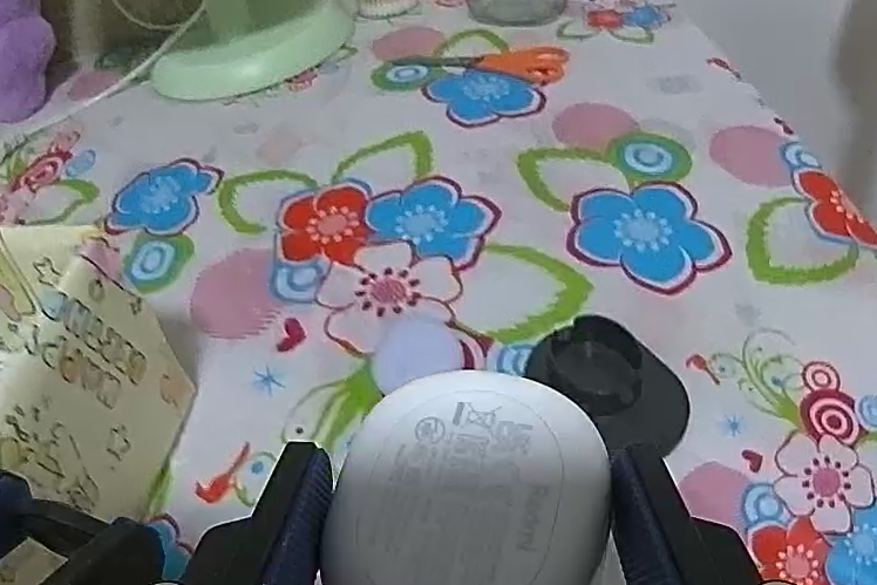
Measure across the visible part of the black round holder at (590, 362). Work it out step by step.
Physical span ≈ 6.5 cm
Edges: (554, 332), (675, 444)
Span in pixels = sqrt((675 - 554)^2 + (444 - 332)^2) = 165 px
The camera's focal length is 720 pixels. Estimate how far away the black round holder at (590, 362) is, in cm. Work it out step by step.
Depth = focal length * physical span / span in pixels = 720 * 6.5 / 165 = 28.4 cm
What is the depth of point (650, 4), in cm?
56.2
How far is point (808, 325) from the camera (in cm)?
29.9
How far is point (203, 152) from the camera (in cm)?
45.4
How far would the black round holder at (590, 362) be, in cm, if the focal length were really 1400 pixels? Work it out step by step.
Depth = focal length * physical span / span in pixels = 1400 * 6.5 / 165 = 55.2 cm
